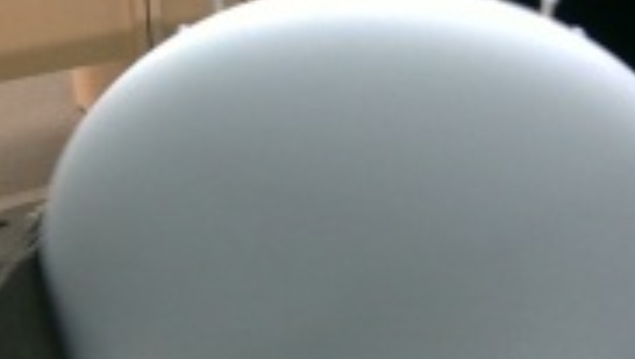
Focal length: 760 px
pixel (x=221, y=148) depth (mm)	71
pixel (x=221, y=148) ↔ pixel (x=350, y=245) distance (mm)	15
straight-line distance pixel (x=375, y=43) to pixel (x=619, y=273) (mm)	33
pixel (x=350, y=245) depth from viewpoint (mm)	72
pixel (x=626, y=169) to pixel (x=528, y=273) straight line (mm)	14
